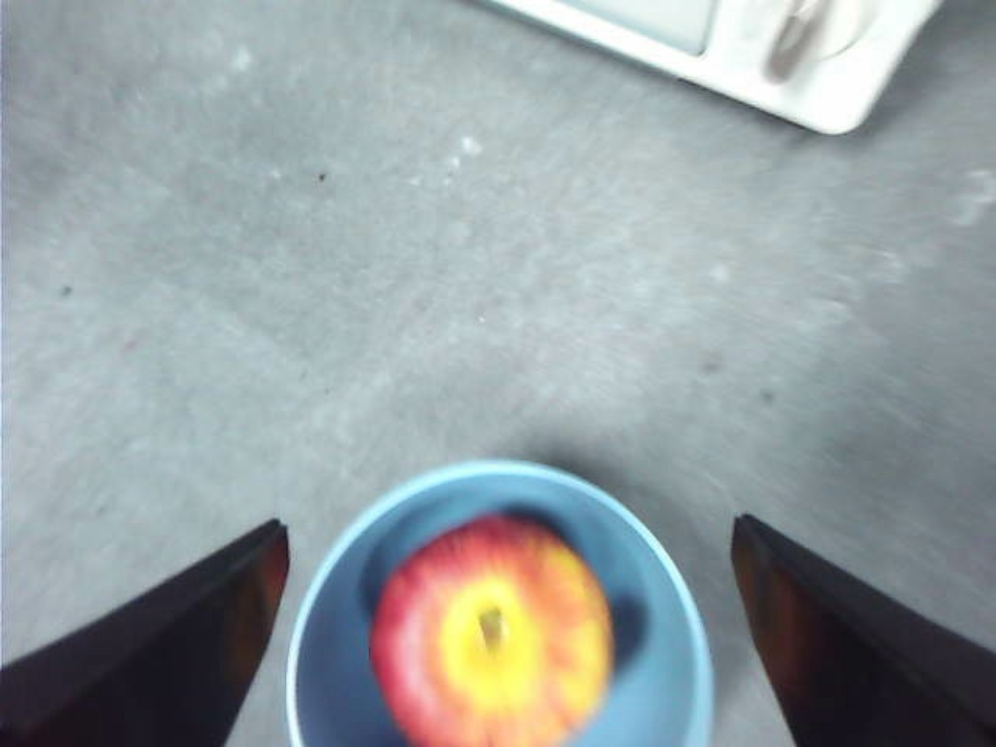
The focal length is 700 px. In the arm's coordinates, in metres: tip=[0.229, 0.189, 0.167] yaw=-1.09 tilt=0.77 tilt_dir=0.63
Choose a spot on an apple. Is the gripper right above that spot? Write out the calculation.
Apple: pixel (494, 632)
Spot straight below the gripper: (549, 583)
Error right in the picture ≈ -0.016 m
Error up in the picture ≈ -0.013 m
Picture right, in the arm's axes = (cos(yaw), sin(yaw)) = (cos(-1.09), sin(-1.09)) = (0.462, -0.887)
Picture up, in the arm's axes = (-sin(yaw), cos(yaw)) = (0.887, 0.462)
Move = error right × picture right + error up × picture up = -0.016 × (0.462, -0.887) + (-0.013) × (0.887, 0.462) = (-0.019, 0.008) m
Goal = tip + move = (0.229, 0.189) + (-0.019, 0.008) = (0.210, 0.197) m
Distance to move = √((-0.019)² + 0.008²) = 0.021 m
Lined up (within 0.02 m)? 0.021 ≥ 0.02, so no
